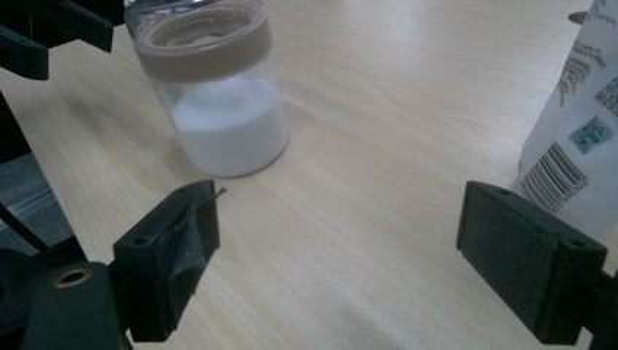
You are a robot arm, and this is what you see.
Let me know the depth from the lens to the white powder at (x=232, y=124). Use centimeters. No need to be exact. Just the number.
20
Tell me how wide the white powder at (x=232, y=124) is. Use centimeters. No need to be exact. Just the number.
7
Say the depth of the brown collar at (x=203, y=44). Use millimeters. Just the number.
161
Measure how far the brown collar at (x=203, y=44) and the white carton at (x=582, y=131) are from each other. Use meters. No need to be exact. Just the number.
0.18
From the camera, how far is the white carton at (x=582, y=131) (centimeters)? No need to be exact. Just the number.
14
